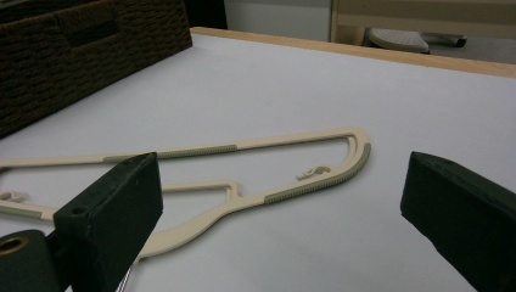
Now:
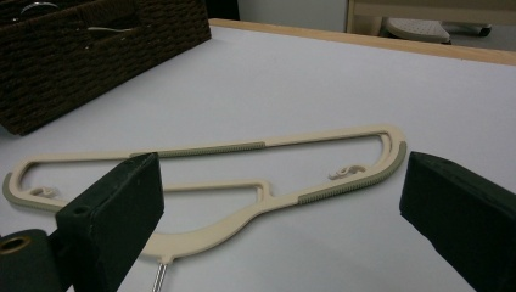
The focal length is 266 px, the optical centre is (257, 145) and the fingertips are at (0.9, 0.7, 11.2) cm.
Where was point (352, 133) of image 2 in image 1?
[321, 135]
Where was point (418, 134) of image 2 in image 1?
[382, 136]
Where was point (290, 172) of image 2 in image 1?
[259, 173]
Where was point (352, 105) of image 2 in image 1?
[323, 109]
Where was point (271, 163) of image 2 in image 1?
[242, 165]
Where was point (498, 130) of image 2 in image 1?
[456, 132]
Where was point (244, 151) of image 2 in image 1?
[216, 154]
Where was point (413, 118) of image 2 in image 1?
[379, 121]
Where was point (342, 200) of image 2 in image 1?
[308, 199]
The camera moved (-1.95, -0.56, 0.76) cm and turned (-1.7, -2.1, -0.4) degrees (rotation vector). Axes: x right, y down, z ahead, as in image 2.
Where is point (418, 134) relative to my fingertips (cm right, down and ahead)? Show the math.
In image 1: (382, 136)
Lens distortion: small
Corrected for the turn = (382, 136) rotated by (1.7, 2.1, 0.4) degrees = (394, 129)
Disparity in x = 394 − 418 = -24 px
Pixels from centre = 394 − 257 = 137 px
Depth = (focal length × move right − pixels from centre × move ahead) ÷ disparity = (266 × (-1.95) − 137 × 0.76) ÷ (-24) = (-518.7 − 104.12) ÷ (-24) = -622.82 ÷ (-24) = 26.0 cm
Right of the camera ≈ 15.9 cm
Down from the camera ≈ -1.1 cm
Offset = (right, down, depth) − fingertips = (15.9, -1.1, 26.0) − (0.9, 0.7, 11.2) = (15.0, -1.8, 14.8) cm
Would closing now pinch that exact spot? no
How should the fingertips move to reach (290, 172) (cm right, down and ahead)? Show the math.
In image 1: (259, 173)
Lens distortion: small
Corrected for the turn = (259, 173) rotated by (1.7, 2.1, 0.4) degrees = (269, 165)
Disparity in x = 269 − 290 = -21 px
Pixels from centre = 269 − 257 = 12 px
Depth = (focal length × move right − pixels from centre × move ahead) ÷ disparity = (266 × (-1.95) − 12 × 0.76) ÷ (-21) = (-518.7 − 9.12) ÷ (-21) = -527.82 ÷ (-21) = 25.1 cm
Right of the camera = (x − centre x) × depth ÷ focal length = (290 − 257) × 25.1 ÷ 266 = 3.1 cm
Down from the camera = (y − centre y) × depth ÷ focal length = (172 − 145) × 25.1 ÷ 266 = 2.5 cm
Offset = (right, down, depth) − fingertips = (3.1, 2.5, 25.1) − (0.9, 0.7, 11.2) = (2.2, 1.8, 13.9) cm
Would closing now pinch that exact spot? no
